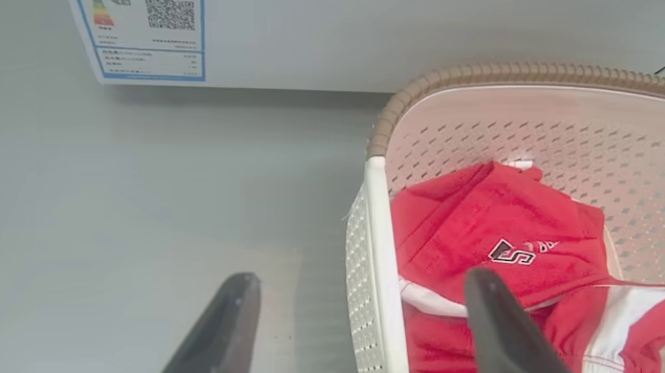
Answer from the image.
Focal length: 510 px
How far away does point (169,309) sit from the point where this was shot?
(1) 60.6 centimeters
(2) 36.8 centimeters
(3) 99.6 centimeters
(2)
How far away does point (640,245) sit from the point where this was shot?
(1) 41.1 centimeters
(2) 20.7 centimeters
(1)
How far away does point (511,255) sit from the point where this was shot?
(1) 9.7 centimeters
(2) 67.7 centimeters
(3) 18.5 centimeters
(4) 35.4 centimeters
(4)
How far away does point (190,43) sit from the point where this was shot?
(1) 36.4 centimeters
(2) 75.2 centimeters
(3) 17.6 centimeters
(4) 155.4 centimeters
(1)
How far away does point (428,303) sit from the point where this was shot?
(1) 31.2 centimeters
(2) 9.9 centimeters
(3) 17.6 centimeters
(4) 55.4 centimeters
(1)
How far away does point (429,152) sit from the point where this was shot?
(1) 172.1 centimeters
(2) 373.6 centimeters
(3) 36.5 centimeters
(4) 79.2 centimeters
(3)
